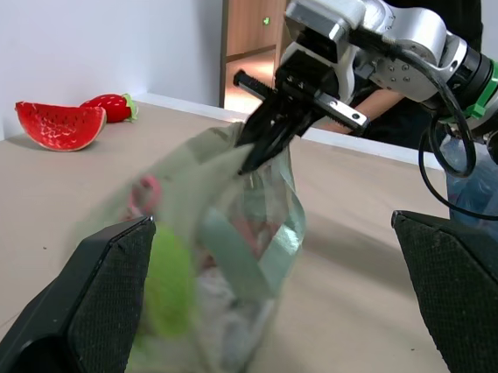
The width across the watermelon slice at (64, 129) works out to 7.6 cm.
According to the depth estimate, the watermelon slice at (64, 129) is 58.9 cm from the camera.
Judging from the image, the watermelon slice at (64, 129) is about 13.3 cm long.
